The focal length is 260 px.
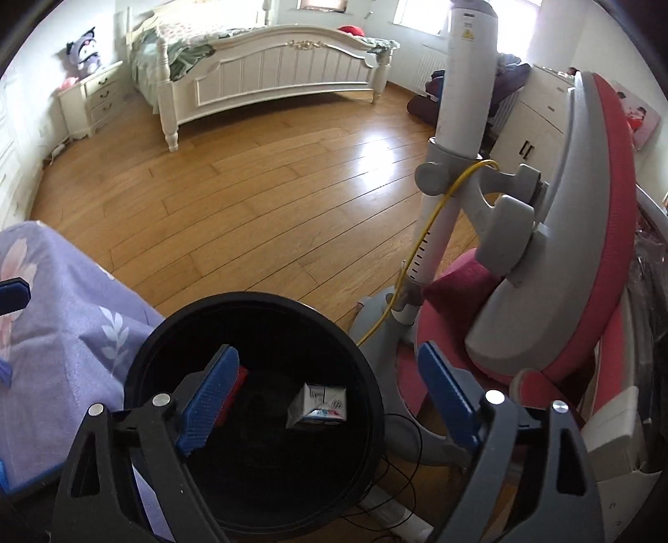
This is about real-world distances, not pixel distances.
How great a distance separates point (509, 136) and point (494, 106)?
1.662 feet

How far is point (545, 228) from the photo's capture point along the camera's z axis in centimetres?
20.3

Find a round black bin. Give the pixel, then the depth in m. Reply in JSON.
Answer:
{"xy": [374, 401], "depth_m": 0.231}

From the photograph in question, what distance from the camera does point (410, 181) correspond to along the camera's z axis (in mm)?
1253

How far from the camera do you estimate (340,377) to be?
271 mm

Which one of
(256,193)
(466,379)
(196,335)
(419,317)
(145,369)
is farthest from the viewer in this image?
(256,193)

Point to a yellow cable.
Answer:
[436,211]

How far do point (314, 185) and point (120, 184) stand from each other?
1017mm

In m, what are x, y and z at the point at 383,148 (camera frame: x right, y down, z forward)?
(0.348, -0.816, 1.425)

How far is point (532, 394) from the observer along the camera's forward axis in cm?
16.0

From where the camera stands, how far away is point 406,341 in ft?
2.000

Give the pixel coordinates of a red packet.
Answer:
(236,386)

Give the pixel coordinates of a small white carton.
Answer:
[320, 406]

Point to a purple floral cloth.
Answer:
(63, 334)

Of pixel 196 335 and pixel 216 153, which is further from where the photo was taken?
pixel 216 153

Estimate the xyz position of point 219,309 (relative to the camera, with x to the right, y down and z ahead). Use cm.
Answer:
(-11.7, 3.1, 26.1)

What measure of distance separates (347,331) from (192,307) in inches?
21.25

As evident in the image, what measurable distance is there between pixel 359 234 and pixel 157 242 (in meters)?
0.756

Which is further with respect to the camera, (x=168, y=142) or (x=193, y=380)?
(x=168, y=142)

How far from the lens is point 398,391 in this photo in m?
0.532

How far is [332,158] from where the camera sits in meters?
1.241

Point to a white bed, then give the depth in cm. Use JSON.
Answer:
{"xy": [272, 71], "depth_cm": 117.5}

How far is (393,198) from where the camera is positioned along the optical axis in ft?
3.732
